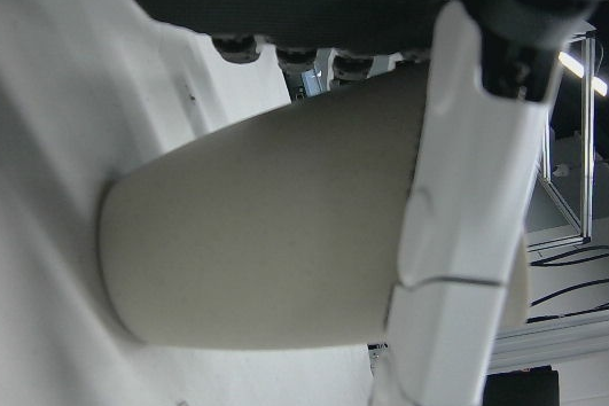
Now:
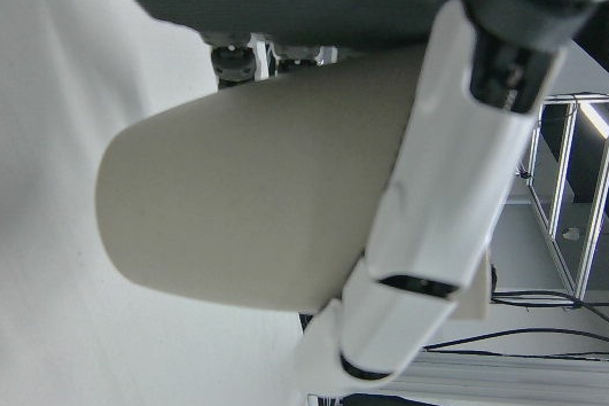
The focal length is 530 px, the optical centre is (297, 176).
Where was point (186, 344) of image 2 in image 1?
[312, 393]
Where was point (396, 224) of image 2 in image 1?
moved
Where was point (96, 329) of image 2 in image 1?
out of view
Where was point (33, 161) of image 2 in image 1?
hidden
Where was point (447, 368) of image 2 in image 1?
[512, 341]
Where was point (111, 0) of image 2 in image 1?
[205, 101]
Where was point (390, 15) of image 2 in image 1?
on the gripper
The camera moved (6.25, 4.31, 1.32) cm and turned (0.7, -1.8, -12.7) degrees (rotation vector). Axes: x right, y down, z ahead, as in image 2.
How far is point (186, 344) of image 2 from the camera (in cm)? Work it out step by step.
Same point in image 1: (312, 393)
Lens distortion: small
With the camera's turn undone = (312, 393) rotated by (-0.7, 1.8, 12.7) degrees = (280, 400)
Disparity in x = 280 - 186 = 94 px
Pixels from centre = 280 - 297 = -17 px
Depth = (focal length · move right - pixels from centre · move ahead) / disparity = (530 · 6.25 - (-17) · 1.32) / 94 = (3312.5 - (-22.44)) / 94 = 3334.94 / 94 = 35.5 cm
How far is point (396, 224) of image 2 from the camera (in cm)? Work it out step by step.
Same point in image 1: it moved, so can't triangulate
Estimated depth ≈ 8.4 cm
